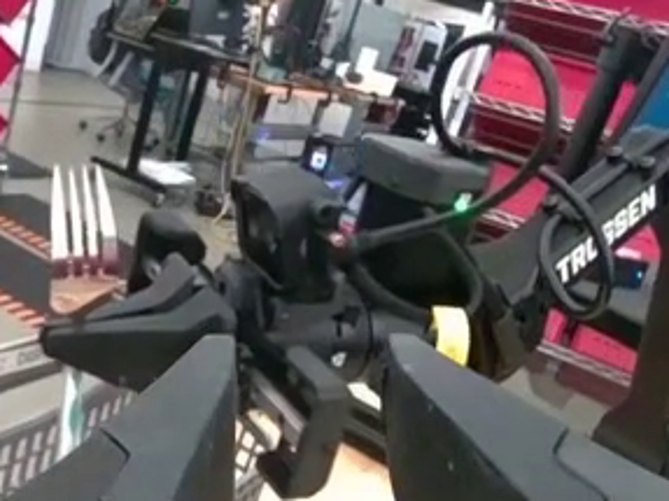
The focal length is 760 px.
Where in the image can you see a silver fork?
(87, 210)

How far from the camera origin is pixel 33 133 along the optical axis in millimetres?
4597

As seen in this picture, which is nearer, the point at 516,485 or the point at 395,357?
the point at 516,485

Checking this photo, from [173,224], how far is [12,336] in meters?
2.194

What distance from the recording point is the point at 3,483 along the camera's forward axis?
1.246ft

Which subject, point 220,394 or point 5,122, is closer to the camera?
point 220,394

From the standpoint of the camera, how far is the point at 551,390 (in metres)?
2.810

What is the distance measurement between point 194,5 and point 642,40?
306.1 centimetres

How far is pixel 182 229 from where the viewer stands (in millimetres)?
406

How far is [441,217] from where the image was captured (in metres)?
0.375

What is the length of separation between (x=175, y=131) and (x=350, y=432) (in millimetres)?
3881

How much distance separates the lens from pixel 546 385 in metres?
2.821

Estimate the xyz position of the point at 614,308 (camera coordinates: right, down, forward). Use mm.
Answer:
(422, 89, 1219)

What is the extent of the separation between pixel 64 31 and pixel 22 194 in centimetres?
233.4

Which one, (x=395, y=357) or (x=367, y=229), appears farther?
(x=367, y=229)

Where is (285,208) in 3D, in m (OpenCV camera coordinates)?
(-0.023, -0.019, 0.345)

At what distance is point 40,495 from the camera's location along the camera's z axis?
0.060 meters

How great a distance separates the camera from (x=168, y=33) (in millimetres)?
4021
